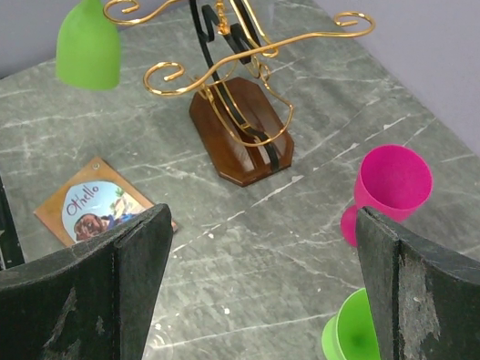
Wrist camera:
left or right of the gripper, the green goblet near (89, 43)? Left.
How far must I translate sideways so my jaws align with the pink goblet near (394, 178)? Right 15.2 cm.
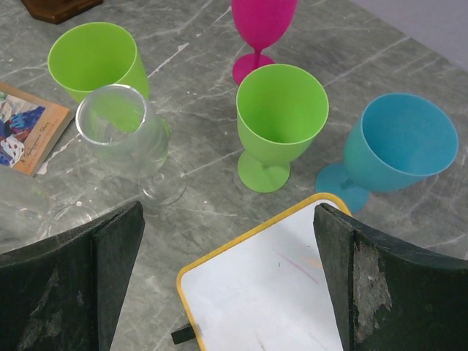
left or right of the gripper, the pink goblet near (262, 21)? Right.
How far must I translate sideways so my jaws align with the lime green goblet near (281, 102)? Right 4.7 cm.
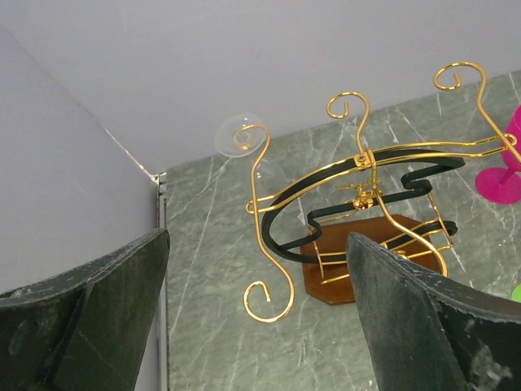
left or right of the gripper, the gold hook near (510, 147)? Right.
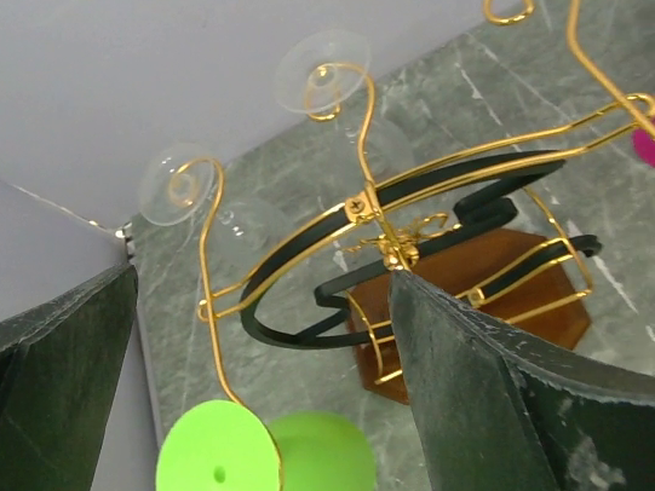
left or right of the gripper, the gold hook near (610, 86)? Right.
